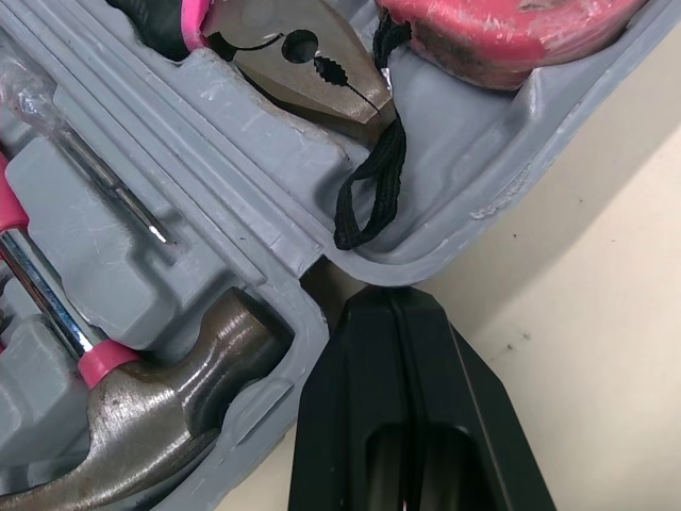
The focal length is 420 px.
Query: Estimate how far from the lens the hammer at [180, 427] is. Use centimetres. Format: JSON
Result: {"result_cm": 9}
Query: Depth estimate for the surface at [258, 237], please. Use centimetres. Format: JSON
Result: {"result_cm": 9}
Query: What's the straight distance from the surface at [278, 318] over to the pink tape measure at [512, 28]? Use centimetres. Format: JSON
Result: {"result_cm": 8}
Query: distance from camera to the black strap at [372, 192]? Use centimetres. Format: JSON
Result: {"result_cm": 10}
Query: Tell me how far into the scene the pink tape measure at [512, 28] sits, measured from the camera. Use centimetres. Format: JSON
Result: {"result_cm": 9}
